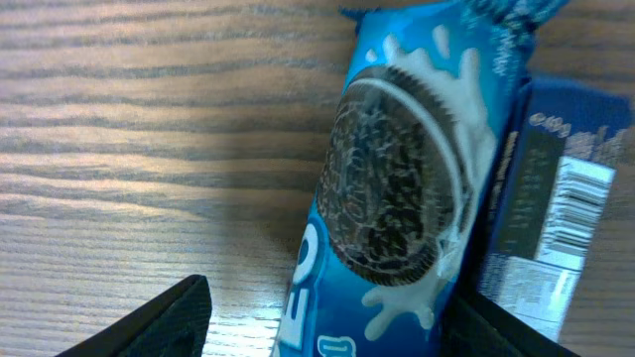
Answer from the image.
The z-distance from the camera to the blue foil snack packet near (442, 55) is 7 cm.
Aligning the fingers with the blue foil snack packet near (442, 55), as seen in the wrist camera, takes a vertical move of 7 cm up.
The lateral correction needed for the blue foil snack packet near (442, 55) is to the right.
